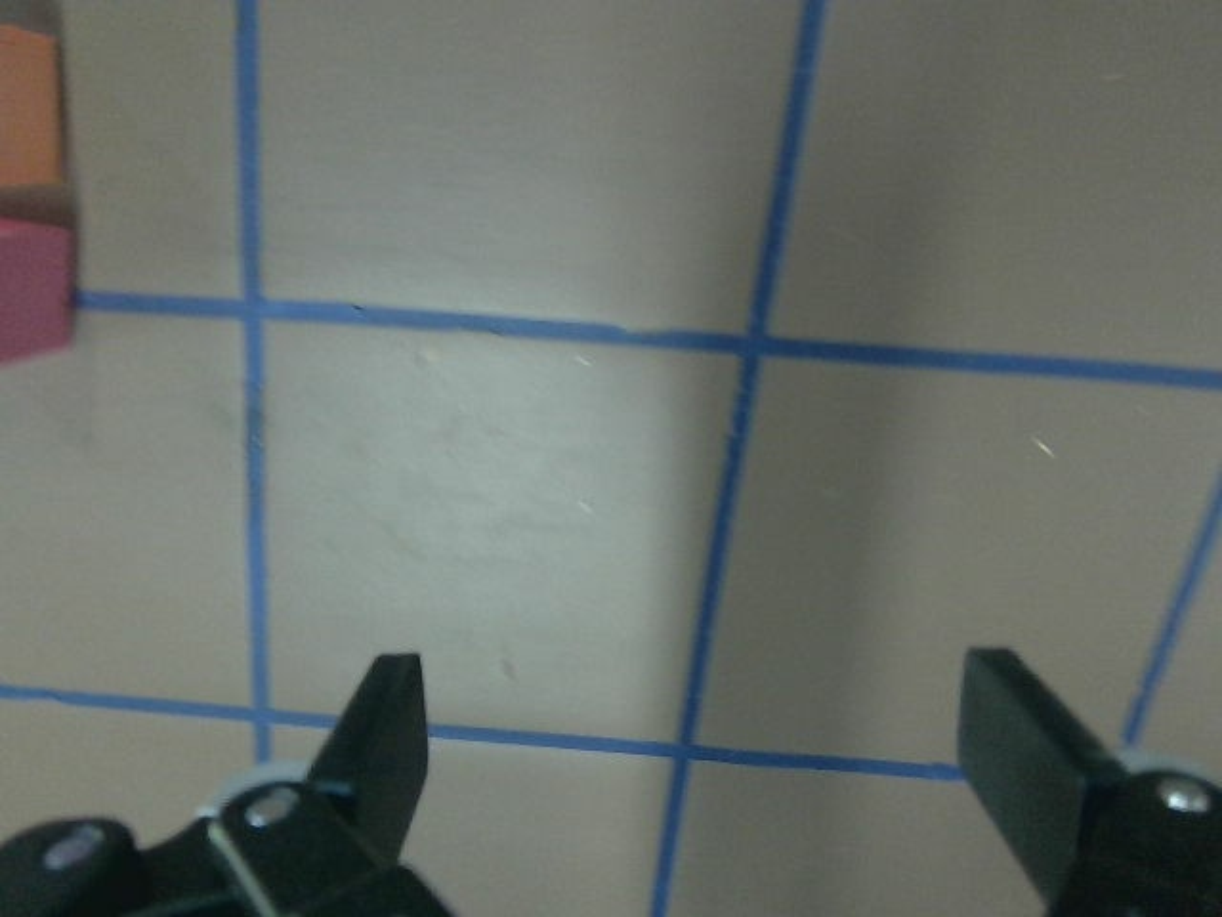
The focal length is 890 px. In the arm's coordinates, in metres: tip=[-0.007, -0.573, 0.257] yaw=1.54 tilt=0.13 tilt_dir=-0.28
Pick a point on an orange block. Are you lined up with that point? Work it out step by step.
Orange block: at (31, 153)
Where the gripper would land: (681, 358)
Gap right in the image ~ -0.277 m
Gap up in the image ~ 0.093 m
Image right, in the arm's axes = (cos(yaw), sin(yaw)) = (cos(1.54), sin(1.54)) = (0.031, 1.000)
Image up, in the arm's axes = (-sin(yaw), cos(yaw)) = (-1.000, 0.031)
Move = gap right * image right + gap up * image up = -0.277 * (0.031, 1.000) + 0.093 * (-1.000, 0.031) = (-0.102, -0.274) m
New position = tip + move = (-0.007, -0.573) + (-0.102, -0.274) = (-0.109, -0.847) m
Length of the move = sqrt((-0.102)**2 + (-0.274)**2) = 0.292 m
Lined up (within 0.02 m)? 0.292 >= 0.02, so no
